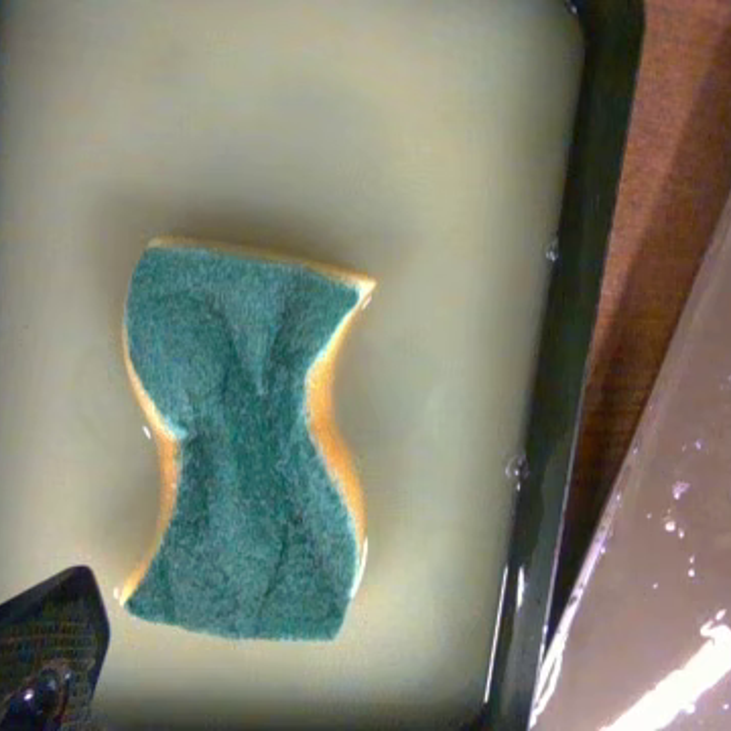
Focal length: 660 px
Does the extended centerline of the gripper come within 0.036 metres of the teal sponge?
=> nope
